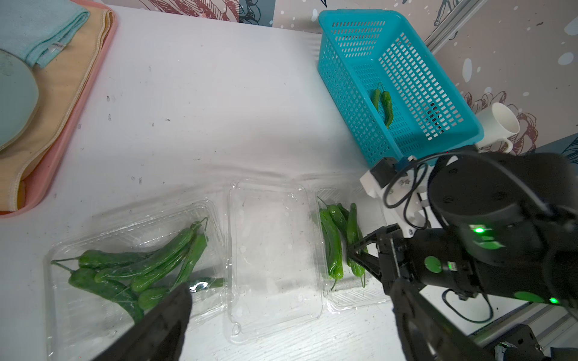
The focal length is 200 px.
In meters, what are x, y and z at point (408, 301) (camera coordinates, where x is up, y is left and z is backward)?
(-0.047, -0.049, -0.082)

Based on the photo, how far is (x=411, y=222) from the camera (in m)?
0.253

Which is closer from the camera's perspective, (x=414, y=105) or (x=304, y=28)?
(x=414, y=105)

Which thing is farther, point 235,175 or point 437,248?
point 235,175

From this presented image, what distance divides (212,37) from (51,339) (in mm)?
521

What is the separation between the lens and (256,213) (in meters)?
0.340

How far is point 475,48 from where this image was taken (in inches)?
23.83

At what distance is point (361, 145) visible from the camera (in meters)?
0.432

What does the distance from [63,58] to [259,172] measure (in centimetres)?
36.8

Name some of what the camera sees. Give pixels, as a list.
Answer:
- clear containers [275, 258]

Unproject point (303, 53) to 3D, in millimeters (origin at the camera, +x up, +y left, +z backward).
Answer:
(292, -40, -510)

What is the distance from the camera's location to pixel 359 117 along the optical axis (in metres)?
0.399

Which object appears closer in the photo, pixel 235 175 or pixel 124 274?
pixel 124 274

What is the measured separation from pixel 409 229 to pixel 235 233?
244mm

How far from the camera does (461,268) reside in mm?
183

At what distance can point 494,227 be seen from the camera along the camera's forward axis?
13.2cm

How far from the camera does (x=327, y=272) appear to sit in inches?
13.27

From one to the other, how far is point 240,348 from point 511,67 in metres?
0.867
